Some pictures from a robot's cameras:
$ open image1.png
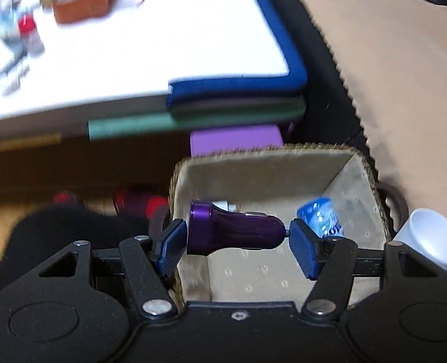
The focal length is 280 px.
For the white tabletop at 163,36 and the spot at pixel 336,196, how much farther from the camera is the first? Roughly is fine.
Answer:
0.09 meters
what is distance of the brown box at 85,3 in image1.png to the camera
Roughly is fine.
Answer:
0.41 meters
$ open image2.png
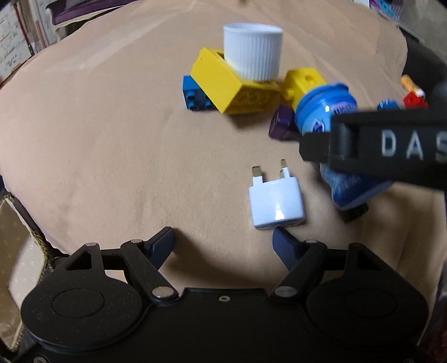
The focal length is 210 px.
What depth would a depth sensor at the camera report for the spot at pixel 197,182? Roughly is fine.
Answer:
0.16 meters
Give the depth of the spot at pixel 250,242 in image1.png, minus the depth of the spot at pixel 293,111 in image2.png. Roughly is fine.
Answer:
-0.03 meters
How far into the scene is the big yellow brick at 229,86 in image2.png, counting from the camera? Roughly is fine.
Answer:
0.15 meters
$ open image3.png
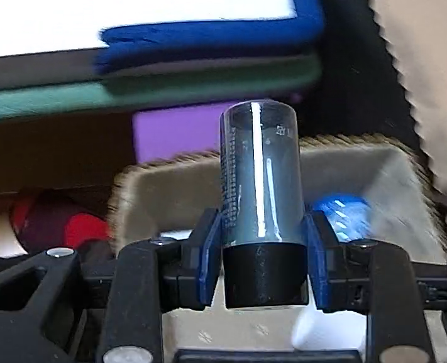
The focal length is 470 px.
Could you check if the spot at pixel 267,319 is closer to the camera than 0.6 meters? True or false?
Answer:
True
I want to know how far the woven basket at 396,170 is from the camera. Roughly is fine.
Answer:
0.34 meters
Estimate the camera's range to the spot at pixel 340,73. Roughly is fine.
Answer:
0.43 meters
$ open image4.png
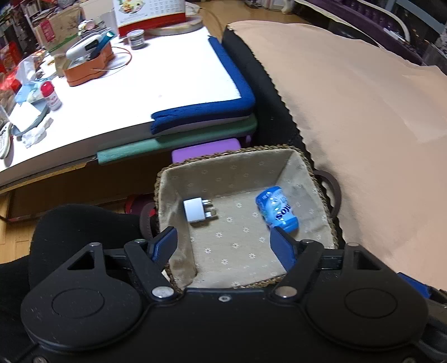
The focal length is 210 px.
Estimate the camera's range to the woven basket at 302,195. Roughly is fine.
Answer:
0.30 meters
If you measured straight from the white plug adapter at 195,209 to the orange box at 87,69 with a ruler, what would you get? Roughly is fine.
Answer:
0.47 meters
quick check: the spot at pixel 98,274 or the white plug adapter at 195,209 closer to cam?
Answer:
The spot at pixel 98,274
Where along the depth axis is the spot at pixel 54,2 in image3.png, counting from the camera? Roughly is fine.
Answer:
0.39 meters
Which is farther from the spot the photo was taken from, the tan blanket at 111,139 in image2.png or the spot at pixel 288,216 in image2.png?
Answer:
The tan blanket at 111,139 in image2.png
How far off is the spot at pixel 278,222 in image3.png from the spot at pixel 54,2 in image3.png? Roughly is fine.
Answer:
0.36 meters
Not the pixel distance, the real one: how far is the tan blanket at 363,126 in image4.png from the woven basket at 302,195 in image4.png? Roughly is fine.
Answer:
0.16 meters
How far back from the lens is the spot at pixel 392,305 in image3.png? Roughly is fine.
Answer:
0.08 meters
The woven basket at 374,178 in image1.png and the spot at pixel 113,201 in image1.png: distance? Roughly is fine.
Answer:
0.51 meters
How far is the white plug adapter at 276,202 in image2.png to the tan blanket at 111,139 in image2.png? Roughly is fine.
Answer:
0.16 meters
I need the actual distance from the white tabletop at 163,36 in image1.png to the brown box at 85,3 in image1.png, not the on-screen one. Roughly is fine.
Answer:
0.19 meters
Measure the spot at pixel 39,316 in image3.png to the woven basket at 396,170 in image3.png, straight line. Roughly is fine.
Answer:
0.31 meters
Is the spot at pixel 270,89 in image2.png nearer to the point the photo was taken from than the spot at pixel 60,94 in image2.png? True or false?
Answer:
True
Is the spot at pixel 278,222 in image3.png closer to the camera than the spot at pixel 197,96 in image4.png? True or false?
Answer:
True
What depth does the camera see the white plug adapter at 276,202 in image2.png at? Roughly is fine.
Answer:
0.14 meters
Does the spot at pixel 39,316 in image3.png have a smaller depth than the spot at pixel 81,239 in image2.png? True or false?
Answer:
True
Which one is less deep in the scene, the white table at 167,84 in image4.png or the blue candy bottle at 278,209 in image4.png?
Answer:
The blue candy bottle
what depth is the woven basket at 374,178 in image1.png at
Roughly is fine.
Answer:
0.29 meters
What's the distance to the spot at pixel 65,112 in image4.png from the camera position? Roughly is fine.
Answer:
0.37 meters
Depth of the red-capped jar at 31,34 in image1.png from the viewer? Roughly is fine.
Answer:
0.36 meters
